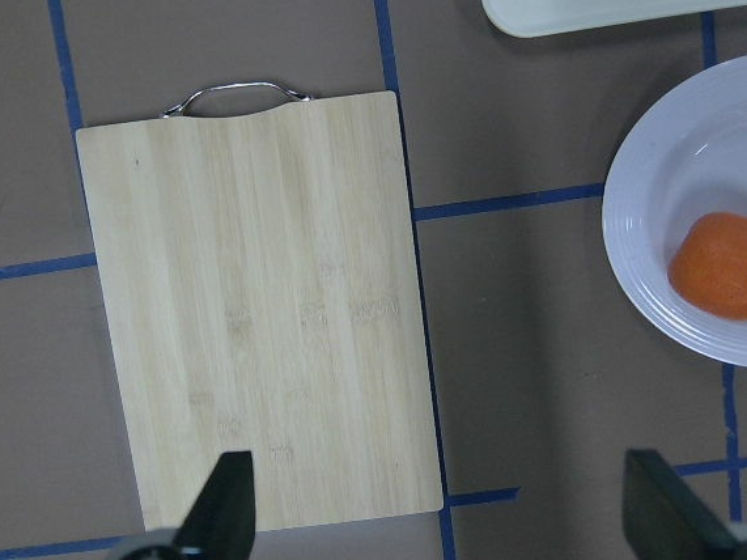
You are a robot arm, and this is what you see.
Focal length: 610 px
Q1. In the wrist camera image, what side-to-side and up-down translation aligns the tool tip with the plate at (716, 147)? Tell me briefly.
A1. I'd say 9.0 inches right and 3.9 inches up.

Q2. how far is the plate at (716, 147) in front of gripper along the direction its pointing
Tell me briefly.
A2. Approx. 11.8 inches.

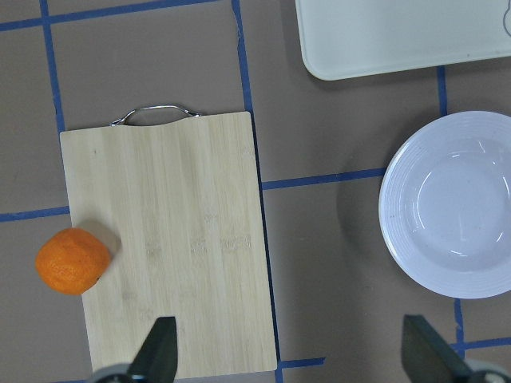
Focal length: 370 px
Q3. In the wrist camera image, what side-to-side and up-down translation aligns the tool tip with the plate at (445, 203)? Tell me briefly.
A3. I'd say 8.6 inches right and 0.4 inches up.

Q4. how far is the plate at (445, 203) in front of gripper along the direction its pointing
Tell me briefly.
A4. Approx. 12.0 inches.

